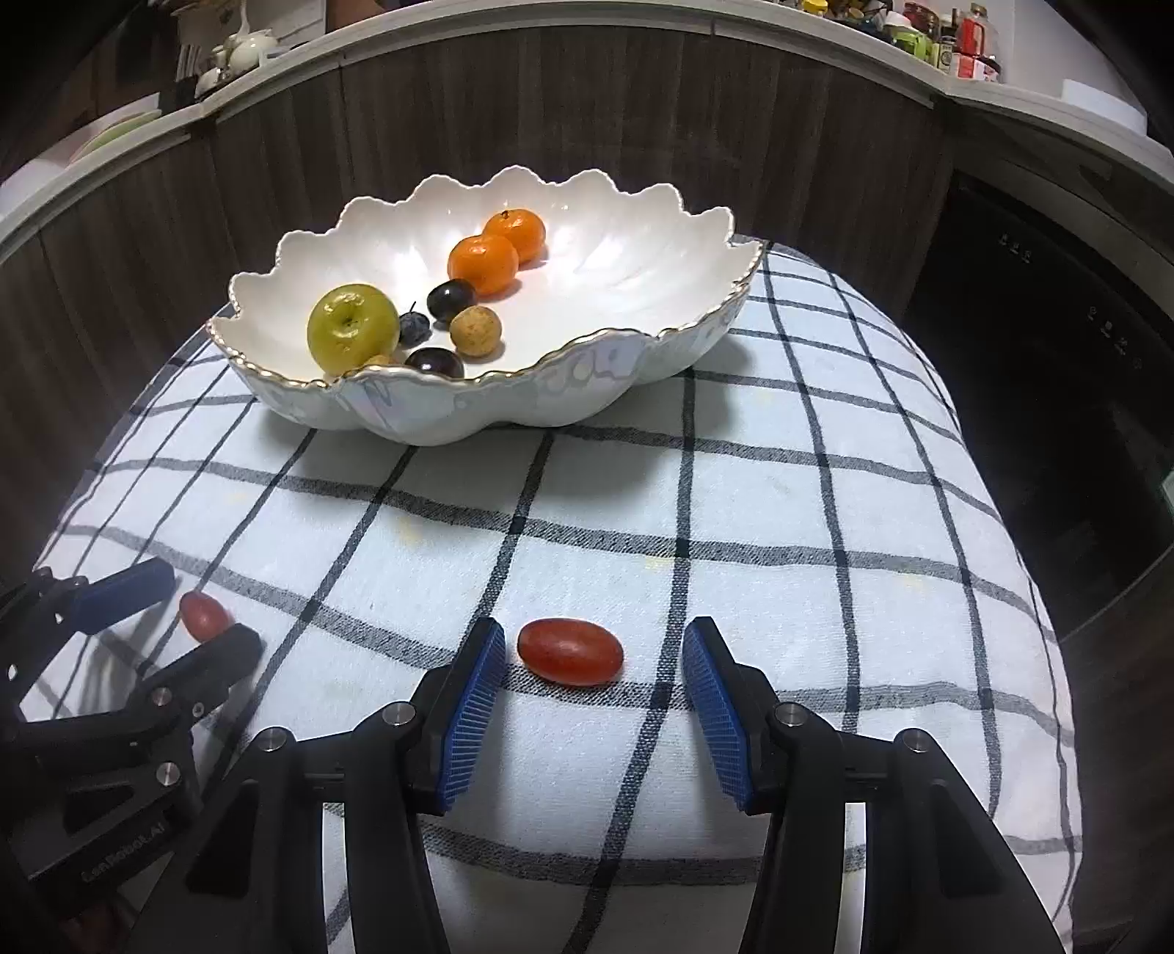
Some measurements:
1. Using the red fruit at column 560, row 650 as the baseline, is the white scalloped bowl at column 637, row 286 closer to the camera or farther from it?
farther
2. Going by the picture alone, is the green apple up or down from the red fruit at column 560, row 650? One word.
up
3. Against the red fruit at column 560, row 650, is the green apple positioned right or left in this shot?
left
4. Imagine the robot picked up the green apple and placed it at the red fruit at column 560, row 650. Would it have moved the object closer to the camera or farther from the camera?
closer
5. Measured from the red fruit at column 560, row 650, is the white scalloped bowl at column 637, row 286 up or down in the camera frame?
up
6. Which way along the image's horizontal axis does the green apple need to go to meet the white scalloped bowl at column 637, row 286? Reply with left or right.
right
